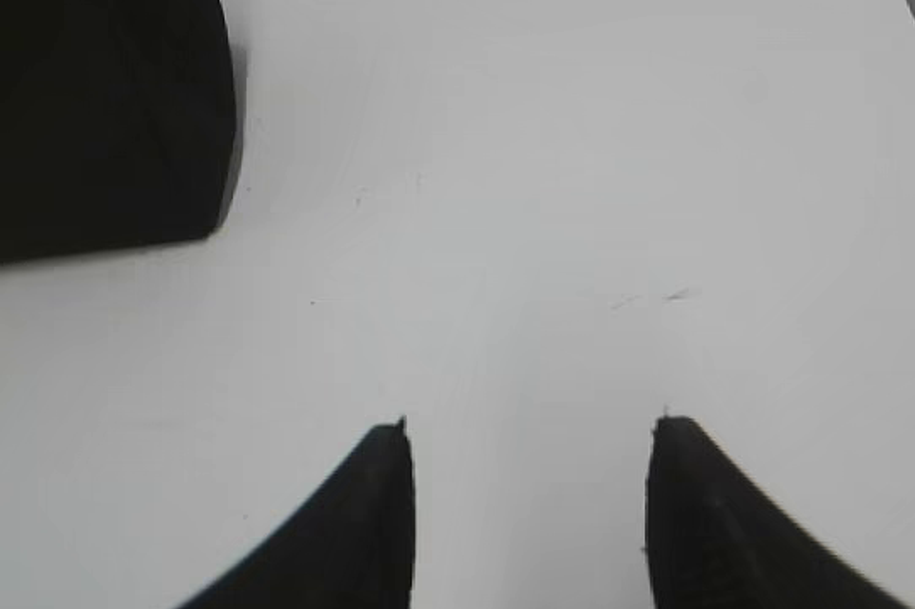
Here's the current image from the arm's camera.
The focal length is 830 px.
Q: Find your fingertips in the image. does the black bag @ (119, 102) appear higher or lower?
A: higher
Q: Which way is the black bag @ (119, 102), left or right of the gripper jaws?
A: left
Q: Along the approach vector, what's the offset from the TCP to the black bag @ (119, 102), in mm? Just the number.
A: 255
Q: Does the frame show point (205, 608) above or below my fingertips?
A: below
